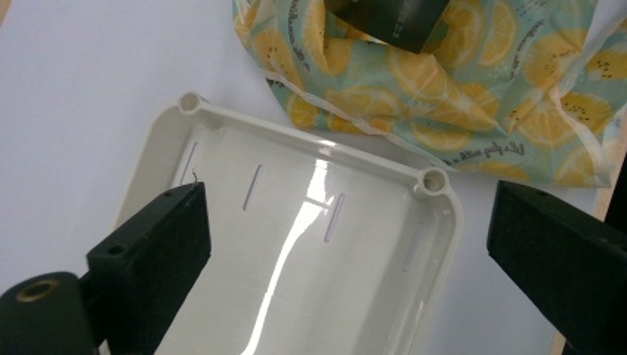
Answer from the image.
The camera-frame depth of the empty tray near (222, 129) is 10in.
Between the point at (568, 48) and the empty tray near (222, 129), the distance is 9in.
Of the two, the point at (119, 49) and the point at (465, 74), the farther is the point at (119, 49).
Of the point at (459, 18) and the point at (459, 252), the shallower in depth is the point at (459, 18).
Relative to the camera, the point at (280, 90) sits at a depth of 9in.
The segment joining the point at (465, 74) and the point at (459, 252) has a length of 4in.
